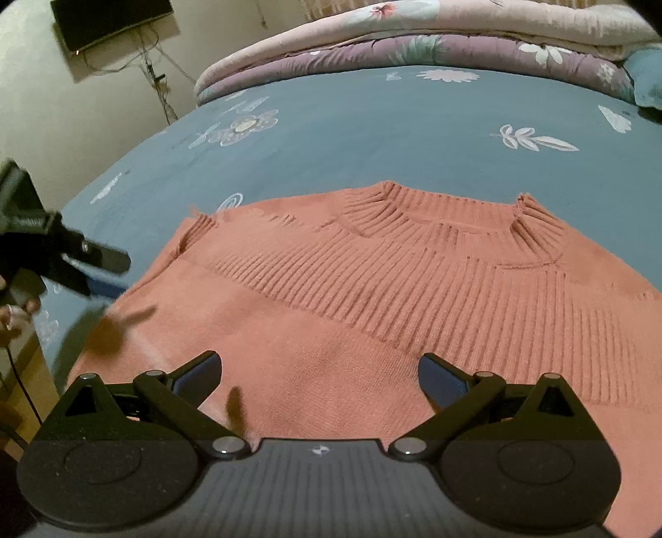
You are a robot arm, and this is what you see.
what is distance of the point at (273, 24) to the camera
The point at (273, 24) sits about 195.8 cm away.

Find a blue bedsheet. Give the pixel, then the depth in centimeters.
(372, 123), 41.0 cm

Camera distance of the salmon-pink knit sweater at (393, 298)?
17.9 cm or so.

